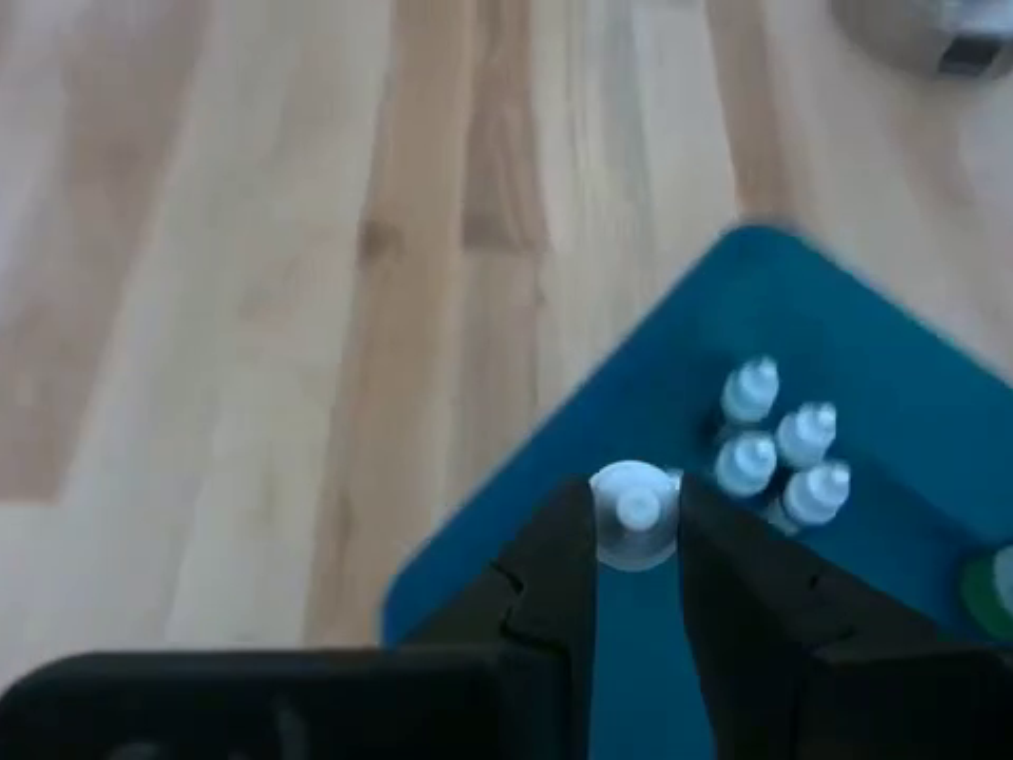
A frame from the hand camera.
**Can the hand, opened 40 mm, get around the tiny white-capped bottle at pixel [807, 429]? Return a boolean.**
True

